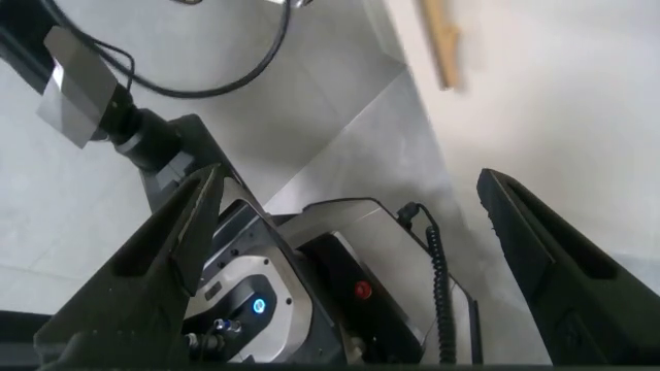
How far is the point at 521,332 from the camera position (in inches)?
28.38

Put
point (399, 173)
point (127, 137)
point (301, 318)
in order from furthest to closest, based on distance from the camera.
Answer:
point (399, 173) → point (127, 137) → point (301, 318)

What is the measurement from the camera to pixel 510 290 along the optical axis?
0.745 metres

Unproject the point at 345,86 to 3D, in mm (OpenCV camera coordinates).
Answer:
(48, -282, 962)

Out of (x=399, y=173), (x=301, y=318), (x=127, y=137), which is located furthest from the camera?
(x=399, y=173)

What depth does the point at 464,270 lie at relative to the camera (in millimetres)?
822

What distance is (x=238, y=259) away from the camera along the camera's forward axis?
17.77 inches

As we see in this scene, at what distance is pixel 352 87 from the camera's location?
3.196 feet

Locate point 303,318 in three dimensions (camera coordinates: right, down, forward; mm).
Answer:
(-30, 155, 388)

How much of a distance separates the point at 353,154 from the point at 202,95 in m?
0.512

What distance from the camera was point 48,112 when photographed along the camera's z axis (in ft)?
1.437

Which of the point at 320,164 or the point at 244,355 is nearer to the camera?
the point at 244,355

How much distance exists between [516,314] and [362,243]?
38.3 centimetres

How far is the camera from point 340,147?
3.568 ft

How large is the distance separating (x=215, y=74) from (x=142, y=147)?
30.7 cm

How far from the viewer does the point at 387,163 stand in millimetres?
1052

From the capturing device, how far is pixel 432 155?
98.3cm

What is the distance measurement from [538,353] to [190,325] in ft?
2.209

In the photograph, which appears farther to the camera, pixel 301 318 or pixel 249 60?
pixel 249 60

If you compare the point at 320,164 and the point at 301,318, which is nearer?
the point at 301,318

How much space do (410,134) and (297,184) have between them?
1.374ft

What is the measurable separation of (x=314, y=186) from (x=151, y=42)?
0.639 meters

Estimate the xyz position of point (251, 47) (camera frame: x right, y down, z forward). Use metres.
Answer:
(-0.180, -0.315, 0.771)
